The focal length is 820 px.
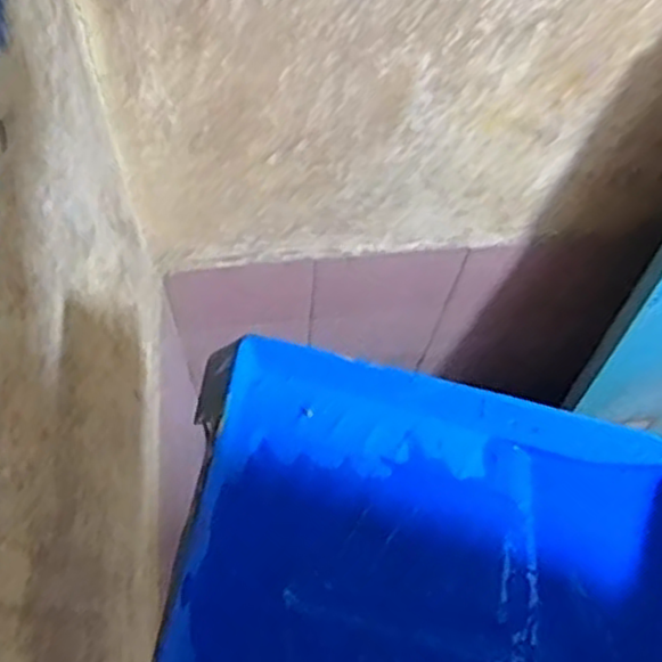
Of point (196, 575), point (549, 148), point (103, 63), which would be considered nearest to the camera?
point (196, 575)

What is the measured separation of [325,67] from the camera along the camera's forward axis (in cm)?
76.9

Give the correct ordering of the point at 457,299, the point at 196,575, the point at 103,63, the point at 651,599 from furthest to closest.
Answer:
the point at 457,299, the point at 103,63, the point at 651,599, the point at 196,575

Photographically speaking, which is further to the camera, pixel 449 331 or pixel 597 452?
pixel 449 331

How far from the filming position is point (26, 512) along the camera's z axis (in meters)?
0.455

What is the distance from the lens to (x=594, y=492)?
0.552 metres

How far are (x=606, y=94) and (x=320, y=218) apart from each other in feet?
1.072

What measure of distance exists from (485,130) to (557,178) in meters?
0.148

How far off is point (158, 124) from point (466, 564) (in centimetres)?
51.1

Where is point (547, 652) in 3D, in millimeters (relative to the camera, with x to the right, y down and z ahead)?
(136, 202, 508)

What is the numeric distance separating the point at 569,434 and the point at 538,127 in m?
0.432

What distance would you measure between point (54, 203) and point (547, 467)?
380 mm

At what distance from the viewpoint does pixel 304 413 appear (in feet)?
1.717

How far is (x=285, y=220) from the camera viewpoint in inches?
38.83

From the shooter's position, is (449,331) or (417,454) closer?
(417,454)

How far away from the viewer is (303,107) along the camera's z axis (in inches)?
31.92

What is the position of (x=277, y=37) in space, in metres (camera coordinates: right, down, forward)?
(-0.047, -0.248, 0.726)

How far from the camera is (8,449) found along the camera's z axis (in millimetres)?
434

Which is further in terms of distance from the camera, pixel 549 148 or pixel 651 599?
pixel 549 148

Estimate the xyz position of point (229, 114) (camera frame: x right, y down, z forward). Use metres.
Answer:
(-0.098, -0.204, 0.799)

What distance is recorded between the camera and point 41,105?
0.548 m

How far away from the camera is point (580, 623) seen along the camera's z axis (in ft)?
1.704

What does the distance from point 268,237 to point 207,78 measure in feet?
0.935
